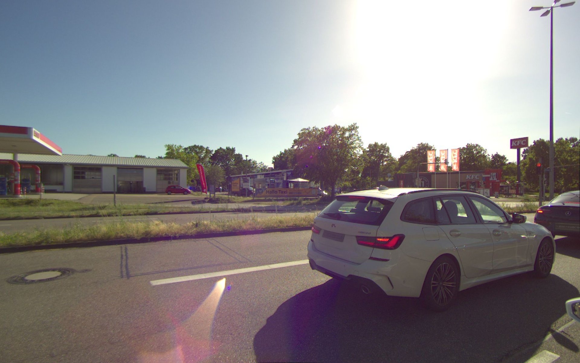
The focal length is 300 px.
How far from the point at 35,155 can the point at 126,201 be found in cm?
3236

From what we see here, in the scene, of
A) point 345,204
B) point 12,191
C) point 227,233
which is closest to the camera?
point 345,204

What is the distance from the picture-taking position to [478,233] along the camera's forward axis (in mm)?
4057

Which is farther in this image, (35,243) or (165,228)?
(165,228)

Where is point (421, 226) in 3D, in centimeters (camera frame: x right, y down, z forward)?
(157, 50, 360)

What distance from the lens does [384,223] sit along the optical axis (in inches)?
134

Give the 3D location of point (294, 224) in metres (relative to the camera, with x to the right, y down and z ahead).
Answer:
(0.08, 1.32, 9.96)

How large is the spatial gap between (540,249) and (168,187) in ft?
162

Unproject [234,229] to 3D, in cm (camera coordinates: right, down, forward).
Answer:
(-172, 132, 889)

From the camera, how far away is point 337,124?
3292cm

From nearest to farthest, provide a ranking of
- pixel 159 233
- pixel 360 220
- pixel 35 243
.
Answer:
pixel 360 220 → pixel 35 243 → pixel 159 233

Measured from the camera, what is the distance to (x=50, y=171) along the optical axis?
4506 cm

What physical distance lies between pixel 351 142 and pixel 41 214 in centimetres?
2890

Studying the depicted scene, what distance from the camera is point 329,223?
12.7ft

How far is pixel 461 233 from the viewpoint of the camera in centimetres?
387

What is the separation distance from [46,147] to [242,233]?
3796 cm

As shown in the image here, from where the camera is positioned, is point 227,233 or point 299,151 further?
point 299,151

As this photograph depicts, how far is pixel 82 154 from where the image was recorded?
53561mm

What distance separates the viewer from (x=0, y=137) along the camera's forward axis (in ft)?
90.1

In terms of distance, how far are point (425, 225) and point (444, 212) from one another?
49 cm

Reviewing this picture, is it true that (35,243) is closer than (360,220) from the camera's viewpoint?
No

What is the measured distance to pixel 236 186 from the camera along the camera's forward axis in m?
35.4

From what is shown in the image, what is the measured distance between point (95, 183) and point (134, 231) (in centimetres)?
4911
